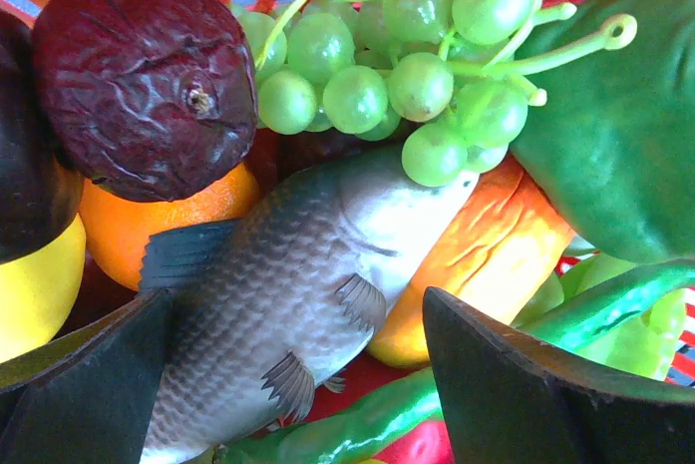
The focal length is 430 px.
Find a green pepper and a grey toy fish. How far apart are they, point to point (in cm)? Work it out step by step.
Green pepper: pixel (631, 150), depth ~ 11.9 cm
Grey toy fish: pixel (291, 259), depth ~ 13.3 cm
Offset across the image ~ 10.0 cm
Depth offset = 13.3 - 11.9 = 1.4 cm
Distance = sqrt(offset across the image**2 + depth offset**2) = sqrt(10.0**2 + 1.4**2) = 10.1 cm
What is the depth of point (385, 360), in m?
0.17
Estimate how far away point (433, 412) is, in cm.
14.6
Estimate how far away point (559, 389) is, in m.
0.07
